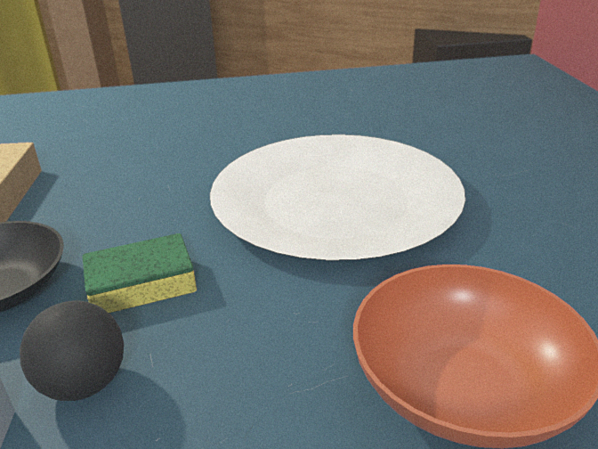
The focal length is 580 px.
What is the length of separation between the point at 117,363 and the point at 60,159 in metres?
0.423

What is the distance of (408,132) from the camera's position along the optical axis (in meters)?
0.762

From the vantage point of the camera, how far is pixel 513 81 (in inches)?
35.97

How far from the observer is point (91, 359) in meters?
0.367

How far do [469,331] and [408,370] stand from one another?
62 millimetres

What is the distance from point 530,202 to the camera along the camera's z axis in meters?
0.603

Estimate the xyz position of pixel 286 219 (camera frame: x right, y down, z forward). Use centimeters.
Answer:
(-1.2, -0.5, 58.1)

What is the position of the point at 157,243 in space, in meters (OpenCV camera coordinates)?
(-0.125, 0.017, 0.508)

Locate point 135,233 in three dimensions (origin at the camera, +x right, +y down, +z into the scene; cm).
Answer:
(-16.3, 0.9, 57.4)

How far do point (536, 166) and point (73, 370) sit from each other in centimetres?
54.1

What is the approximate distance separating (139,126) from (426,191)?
0.421 m

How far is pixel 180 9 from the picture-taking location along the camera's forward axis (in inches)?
93.31

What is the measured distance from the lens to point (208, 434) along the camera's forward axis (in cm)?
37.2

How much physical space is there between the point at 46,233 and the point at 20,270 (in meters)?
0.040

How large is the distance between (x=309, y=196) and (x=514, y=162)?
0.252 metres

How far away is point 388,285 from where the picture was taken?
42.9 centimetres

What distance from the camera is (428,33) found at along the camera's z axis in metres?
2.756

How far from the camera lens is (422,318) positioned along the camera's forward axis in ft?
1.441
